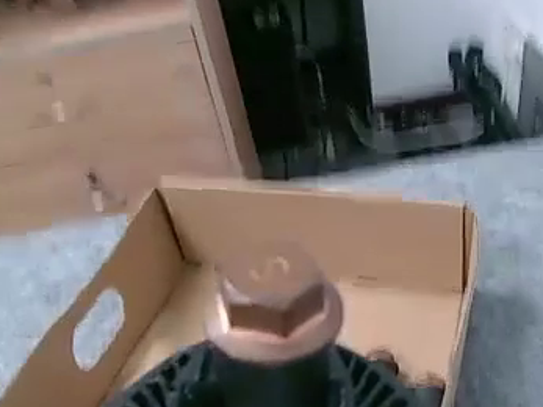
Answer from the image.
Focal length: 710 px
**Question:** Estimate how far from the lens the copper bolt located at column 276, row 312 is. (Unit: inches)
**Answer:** Along the camera's viewing axis, the copper bolt located at column 276, row 312 is 4.3 inches out.

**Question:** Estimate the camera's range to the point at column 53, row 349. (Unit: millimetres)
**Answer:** The z-distance from the camera to the point at column 53, row 349 is 349 millimetres.

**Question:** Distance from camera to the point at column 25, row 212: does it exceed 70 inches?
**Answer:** no

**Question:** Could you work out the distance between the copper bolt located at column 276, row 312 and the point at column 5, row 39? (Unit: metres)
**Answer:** The direct distance between the copper bolt located at column 276, row 312 and the point at column 5, row 39 works out to 1.236 metres.

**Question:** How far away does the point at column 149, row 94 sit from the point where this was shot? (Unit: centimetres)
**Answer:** The estimated depth of the point at column 149, row 94 from the camera is 119.9 centimetres.

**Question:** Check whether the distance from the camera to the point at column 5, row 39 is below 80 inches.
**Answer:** yes

